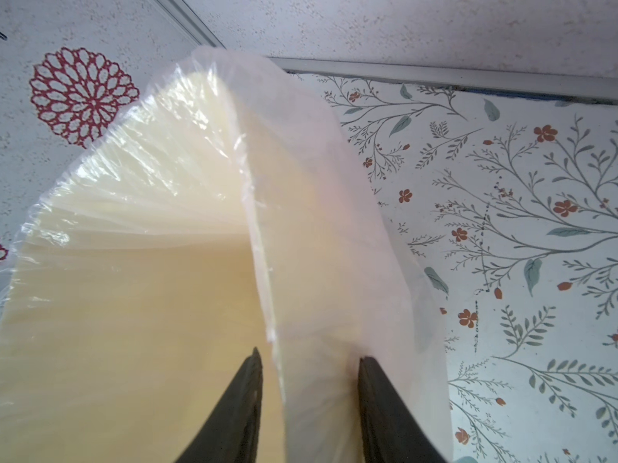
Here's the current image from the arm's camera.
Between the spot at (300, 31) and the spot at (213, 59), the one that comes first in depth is the spot at (213, 59).
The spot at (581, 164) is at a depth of twenty-four centimetres.
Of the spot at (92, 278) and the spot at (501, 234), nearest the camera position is the spot at (92, 278).
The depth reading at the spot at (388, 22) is thirty-four centimetres.
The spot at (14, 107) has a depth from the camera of forty-three centimetres.
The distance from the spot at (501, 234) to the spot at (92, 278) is thirty-six centimetres.
